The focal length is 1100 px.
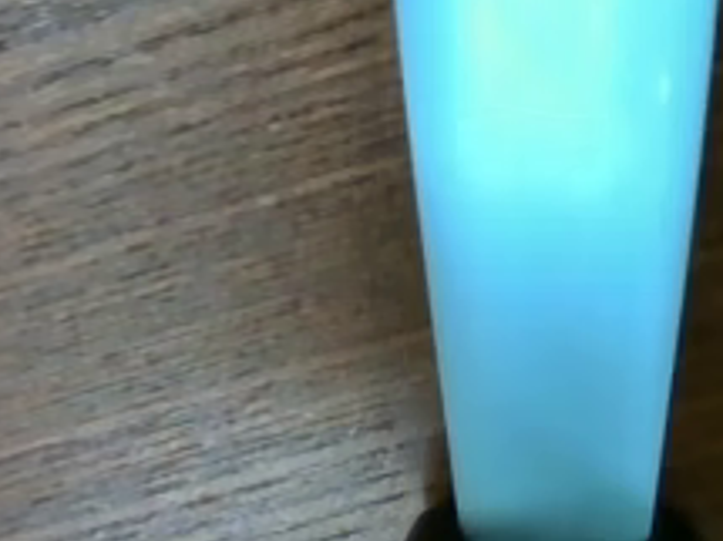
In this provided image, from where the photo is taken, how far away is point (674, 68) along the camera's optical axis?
6.4 centimetres

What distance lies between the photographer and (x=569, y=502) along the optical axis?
8.1cm

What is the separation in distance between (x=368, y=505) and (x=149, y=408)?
2.1cm

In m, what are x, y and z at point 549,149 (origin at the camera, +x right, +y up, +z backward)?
(0.012, 0.008, -0.067)

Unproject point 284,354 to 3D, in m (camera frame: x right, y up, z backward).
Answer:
(-0.006, -0.007, -0.094)

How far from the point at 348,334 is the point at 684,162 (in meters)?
0.03

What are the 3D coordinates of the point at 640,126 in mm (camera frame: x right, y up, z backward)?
(17, 9, -66)

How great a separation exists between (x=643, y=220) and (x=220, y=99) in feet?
0.11

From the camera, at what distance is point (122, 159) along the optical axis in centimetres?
8.8

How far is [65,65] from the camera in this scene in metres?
0.09

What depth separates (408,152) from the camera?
0.276ft

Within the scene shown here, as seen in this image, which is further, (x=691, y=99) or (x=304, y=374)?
(x=304, y=374)

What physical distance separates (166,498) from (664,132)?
0.06m

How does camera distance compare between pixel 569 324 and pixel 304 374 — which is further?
pixel 304 374

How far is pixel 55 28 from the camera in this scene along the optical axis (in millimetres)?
84

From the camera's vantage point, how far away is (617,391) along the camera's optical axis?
76 mm

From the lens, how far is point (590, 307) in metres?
0.07

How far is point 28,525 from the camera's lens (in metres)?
0.11
